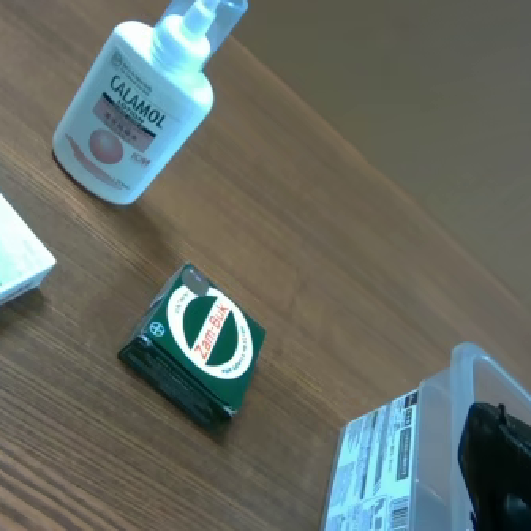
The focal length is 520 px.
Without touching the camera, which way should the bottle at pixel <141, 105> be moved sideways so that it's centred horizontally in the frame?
Right.
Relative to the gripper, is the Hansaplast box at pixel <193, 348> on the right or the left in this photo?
Left.
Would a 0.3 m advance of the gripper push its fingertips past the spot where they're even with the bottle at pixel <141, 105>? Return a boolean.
True
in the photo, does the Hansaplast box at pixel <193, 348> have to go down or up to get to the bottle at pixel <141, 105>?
Up.
